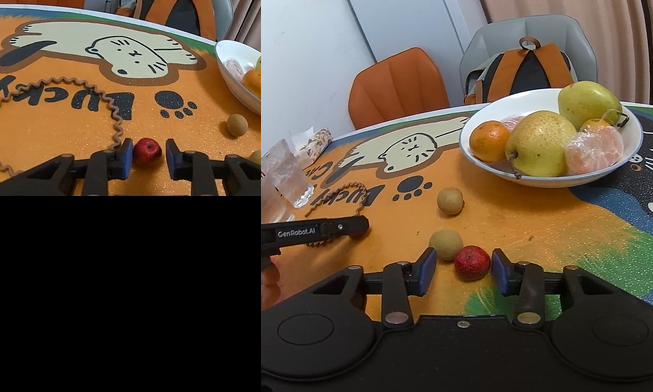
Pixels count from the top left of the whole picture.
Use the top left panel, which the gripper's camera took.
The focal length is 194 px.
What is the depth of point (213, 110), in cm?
23.7
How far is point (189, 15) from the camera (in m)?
0.60
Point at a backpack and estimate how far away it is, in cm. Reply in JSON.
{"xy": [173, 4], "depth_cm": 59.4}
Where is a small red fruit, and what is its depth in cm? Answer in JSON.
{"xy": [147, 151], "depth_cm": 14.1}
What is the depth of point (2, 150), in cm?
12.6
